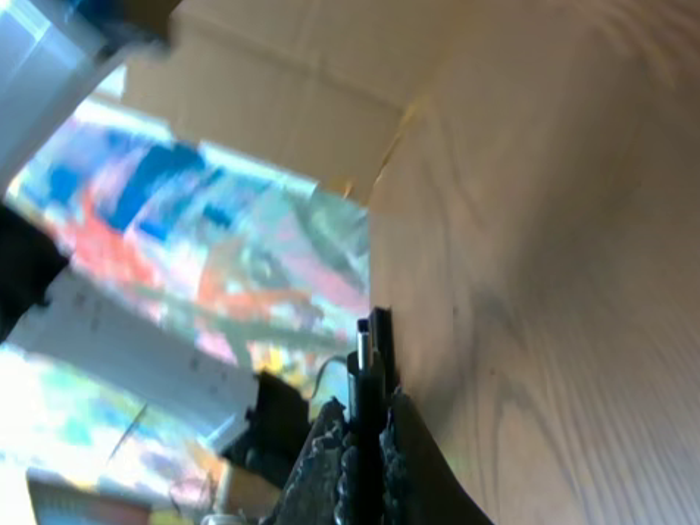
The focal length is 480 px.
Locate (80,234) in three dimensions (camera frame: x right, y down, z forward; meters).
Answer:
(-0.583, -0.061, 1.032)

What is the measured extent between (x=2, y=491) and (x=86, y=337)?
1.81 metres

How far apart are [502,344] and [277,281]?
2.609 feet

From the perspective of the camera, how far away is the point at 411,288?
58.7 cm

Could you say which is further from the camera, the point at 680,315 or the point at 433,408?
the point at 433,408

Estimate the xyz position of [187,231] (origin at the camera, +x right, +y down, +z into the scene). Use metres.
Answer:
(-0.347, -0.066, 1.022)

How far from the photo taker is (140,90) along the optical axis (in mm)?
799

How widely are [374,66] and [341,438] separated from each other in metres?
0.78

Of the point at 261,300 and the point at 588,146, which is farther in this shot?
the point at 261,300

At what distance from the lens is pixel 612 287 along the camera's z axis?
0.930 ft

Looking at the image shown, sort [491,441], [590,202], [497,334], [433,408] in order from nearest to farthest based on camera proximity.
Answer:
[590,202], [491,441], [497,334], [433,408]

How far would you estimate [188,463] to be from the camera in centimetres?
155.2

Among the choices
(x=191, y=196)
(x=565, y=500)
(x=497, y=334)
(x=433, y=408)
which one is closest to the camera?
(x=565, y=500)

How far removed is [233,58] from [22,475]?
1633mm

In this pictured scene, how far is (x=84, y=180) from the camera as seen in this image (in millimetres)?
949

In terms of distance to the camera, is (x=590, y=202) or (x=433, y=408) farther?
(x=433, y=408)

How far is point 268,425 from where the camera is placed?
43.9 centimetres

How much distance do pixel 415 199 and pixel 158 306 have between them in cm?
77.0

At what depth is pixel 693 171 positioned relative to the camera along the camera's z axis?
253 mm

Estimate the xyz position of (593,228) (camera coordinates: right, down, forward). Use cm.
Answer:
(16.2, -2.3, 31.4)

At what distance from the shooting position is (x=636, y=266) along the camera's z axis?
27.1cm

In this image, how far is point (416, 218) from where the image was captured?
25.37 inches

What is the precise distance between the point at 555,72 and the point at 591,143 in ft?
0.36
